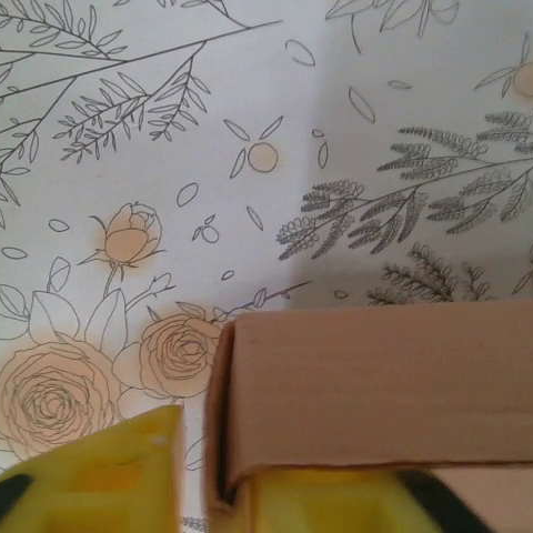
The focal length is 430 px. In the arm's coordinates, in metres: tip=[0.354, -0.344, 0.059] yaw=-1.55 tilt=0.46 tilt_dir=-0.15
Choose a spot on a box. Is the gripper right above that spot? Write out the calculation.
Box: at (384, 413)
Where the gripper would land: (201, 378)
Offset right in the picture ≈ 0.029 m
Offset up in the picture ≈ 0.008 m (measured parallel to the ground, though from here the point appears below the landing spot)
Picture right, in the arm's axes = (cos(yaw), sin(yaw)) = (cos(-1.55), sin(-1.55)) = (0.021, -1.000)
Picture up, in the arm's axes = (-sin(yaw), cos(yaw)) = (1.000, 0.021)
Move = offset right × picture right + offset up × picture up = 0.029 × (0.021, -1.000) + 0.008 × (1.000, 0.021) = (0.009, -0.029) m
Target = tip + move = (0.354, -0.344) + (0.009, -0.029) = (0.363, -0.373) m
Distance to move = √(0.009² + (-0.029)²) = 0.030 m
Lined up (within 0.02 m)? 0.030 ≥ 0.02, so no
